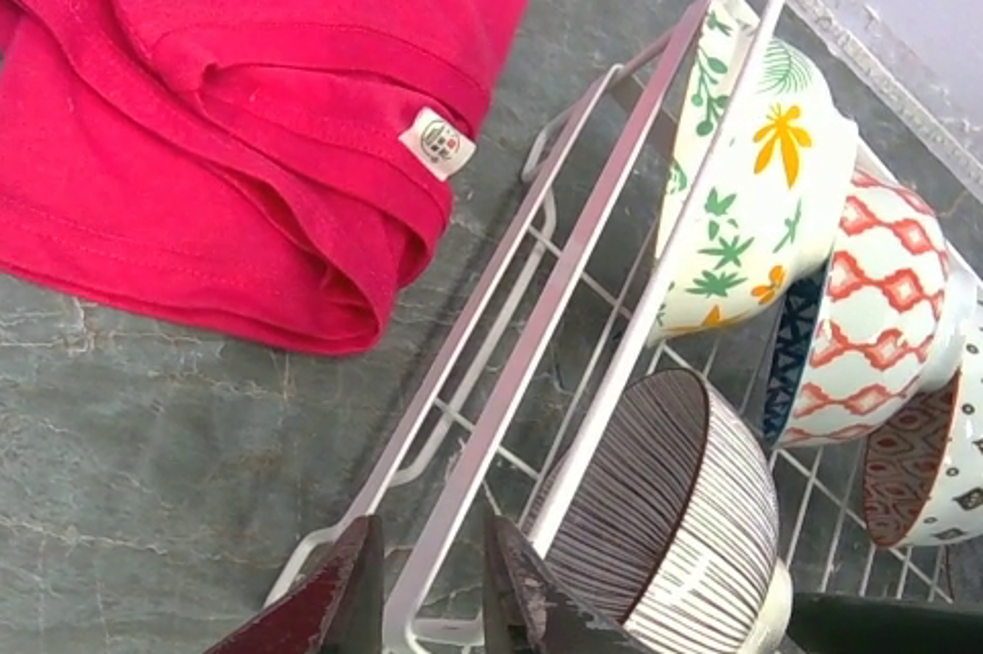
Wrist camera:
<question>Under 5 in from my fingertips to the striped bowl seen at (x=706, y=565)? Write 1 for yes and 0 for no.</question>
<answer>1</answer>
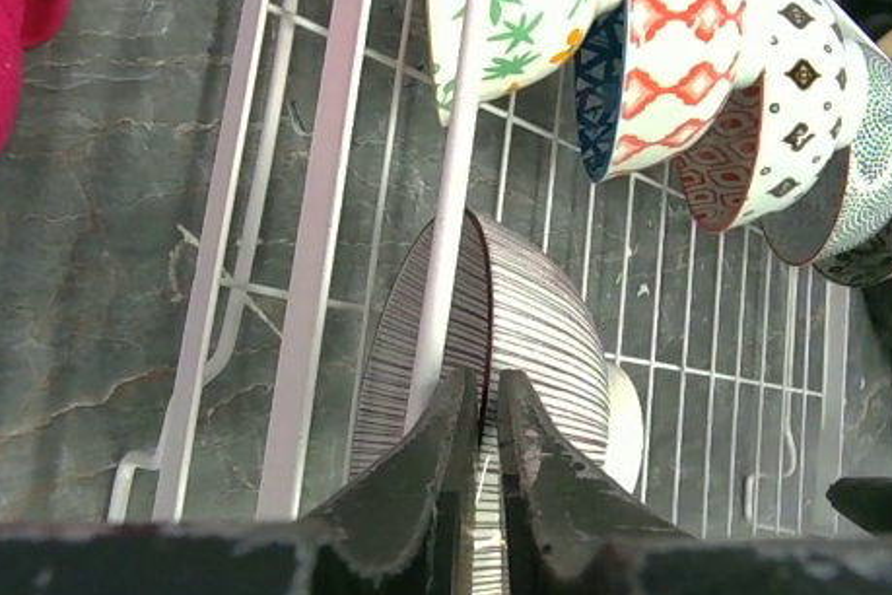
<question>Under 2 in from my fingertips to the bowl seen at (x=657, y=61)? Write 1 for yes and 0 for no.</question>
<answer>0</answer>
